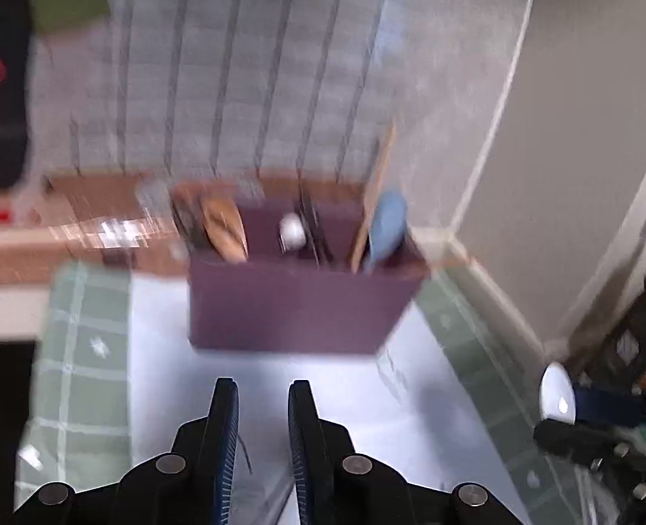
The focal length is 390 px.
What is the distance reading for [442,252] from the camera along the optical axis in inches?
18.96

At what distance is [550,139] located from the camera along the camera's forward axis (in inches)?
13.31

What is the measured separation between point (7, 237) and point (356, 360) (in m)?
0.351

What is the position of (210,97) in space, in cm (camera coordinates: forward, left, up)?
(28.5, 8.7, 13.6)

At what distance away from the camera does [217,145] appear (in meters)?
0.312

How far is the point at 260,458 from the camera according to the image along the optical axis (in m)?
0.243

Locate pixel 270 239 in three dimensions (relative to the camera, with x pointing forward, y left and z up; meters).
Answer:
(0.330, 0.045, 0.020)

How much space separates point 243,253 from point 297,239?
0.149 ft

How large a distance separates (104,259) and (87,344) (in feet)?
0.304

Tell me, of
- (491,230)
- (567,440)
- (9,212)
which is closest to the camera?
(567,440)

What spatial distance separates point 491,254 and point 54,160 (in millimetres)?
461

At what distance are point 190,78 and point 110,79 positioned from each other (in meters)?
0.064

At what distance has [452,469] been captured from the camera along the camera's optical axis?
273 mm

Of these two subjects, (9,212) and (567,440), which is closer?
(567,440)

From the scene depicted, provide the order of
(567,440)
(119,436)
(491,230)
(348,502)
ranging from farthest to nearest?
(491,230)
(119,436)
(567,440)
(348,502)

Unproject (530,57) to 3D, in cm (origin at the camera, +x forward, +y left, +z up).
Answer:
(34.0, -24.0, 22.7)

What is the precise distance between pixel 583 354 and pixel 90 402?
1.666 ft

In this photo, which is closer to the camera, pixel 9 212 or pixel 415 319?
pixel 9 212

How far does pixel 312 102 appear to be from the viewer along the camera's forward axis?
0.321 m

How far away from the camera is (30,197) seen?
0.265 metres

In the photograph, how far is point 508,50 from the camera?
349mm

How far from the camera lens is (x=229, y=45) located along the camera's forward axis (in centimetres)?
26.4
